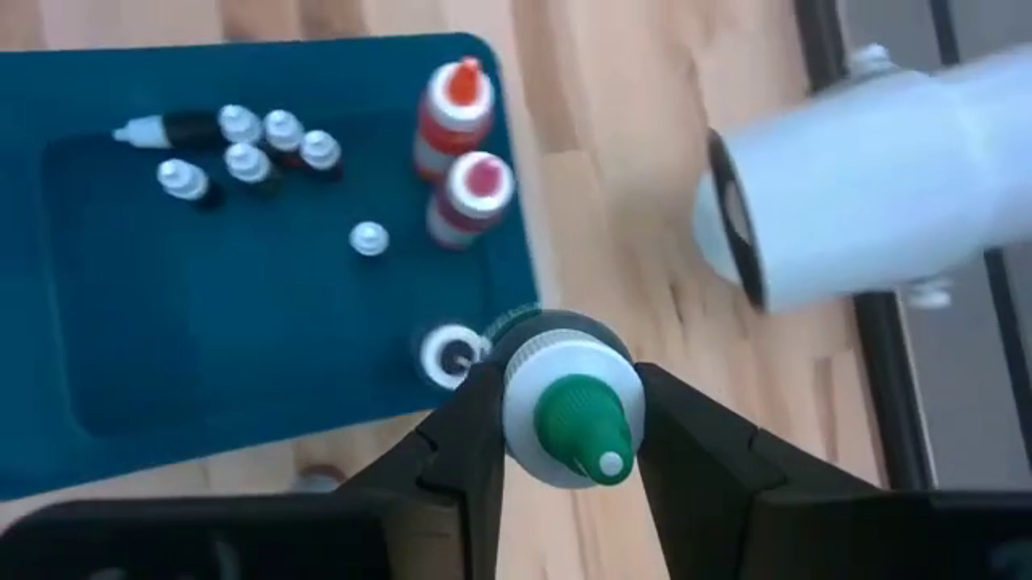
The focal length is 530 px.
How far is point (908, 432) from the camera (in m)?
0.39
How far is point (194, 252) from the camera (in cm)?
29.5
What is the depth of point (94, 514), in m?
0.04
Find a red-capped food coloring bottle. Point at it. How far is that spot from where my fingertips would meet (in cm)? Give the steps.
Where the fingertips would meet: at (568, 381), depth ~ 10.9 cm
Red-capped food coloring bottle: at (457, 107), depth ~ 23.6 cm
Ahead = object depth - fingertip depth = 23.6 - 10.9 = 12.7 cm
Right of the fingertips ~ -3.8 cm
Down from the fingertips ~ -10.2 cm
Distance = sqrt(ahead**2 + right**2 + down**2) = sqrt(12.7**2 + (-3.8)**2 + (-10.2)**2) = 16.7 cm
